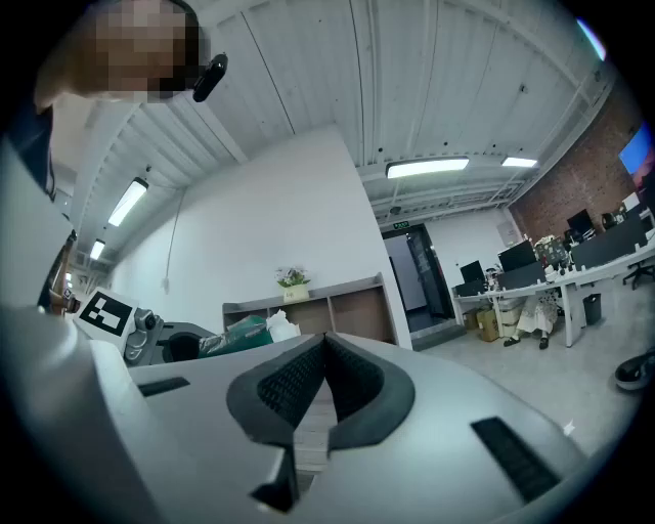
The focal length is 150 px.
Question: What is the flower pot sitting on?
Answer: The top of the shelf unit

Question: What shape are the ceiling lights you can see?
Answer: They are long, thin rectangles.

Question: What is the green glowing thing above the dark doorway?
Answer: An exit sign

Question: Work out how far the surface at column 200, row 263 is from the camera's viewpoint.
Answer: About 1.09 m.

